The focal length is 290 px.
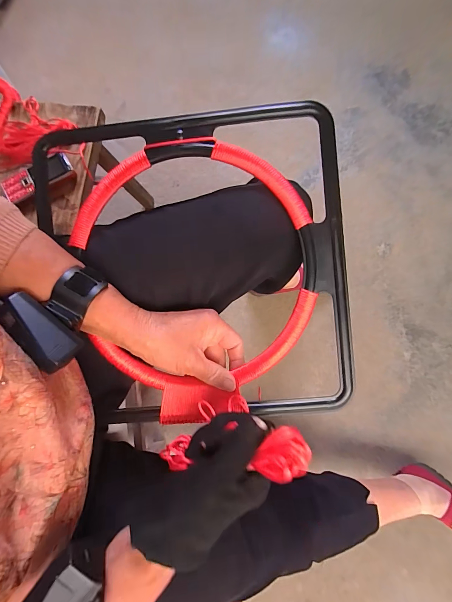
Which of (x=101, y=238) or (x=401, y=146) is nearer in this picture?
(x=101, y=238)

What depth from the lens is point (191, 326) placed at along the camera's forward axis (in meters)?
0.30

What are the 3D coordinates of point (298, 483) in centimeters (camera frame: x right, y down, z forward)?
(12.3, 30.9, 49.7)

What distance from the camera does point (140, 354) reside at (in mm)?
290

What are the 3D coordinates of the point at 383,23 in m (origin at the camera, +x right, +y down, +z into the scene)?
(0.558, -0.988, 1.046)

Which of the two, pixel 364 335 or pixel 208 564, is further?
pixel 364 335

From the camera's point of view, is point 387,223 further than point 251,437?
Yes

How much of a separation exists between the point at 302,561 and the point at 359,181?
3.055 feet

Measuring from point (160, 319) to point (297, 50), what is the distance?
130.2 centimetres

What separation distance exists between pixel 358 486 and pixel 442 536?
0.34m

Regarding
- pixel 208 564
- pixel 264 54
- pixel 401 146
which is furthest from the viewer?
pixel 264 54

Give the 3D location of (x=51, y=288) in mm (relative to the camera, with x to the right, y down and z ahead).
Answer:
(-160, -11, 270)

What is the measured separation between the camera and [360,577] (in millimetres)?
675

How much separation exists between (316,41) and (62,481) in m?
1.45

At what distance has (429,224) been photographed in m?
0.86

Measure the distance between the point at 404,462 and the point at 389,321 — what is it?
1.150 ft

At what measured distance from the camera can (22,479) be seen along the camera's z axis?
0.23 m

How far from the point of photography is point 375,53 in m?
1.02

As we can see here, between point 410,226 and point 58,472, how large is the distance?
3.232 feet

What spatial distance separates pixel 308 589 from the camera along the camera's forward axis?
67.9cm

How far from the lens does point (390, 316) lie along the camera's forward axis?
31.95 inches

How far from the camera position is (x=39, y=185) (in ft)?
1.12

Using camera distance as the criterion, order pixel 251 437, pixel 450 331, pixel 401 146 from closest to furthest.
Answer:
1. pixel 251 437
2. pixel 450 331
3. pixel 401 146
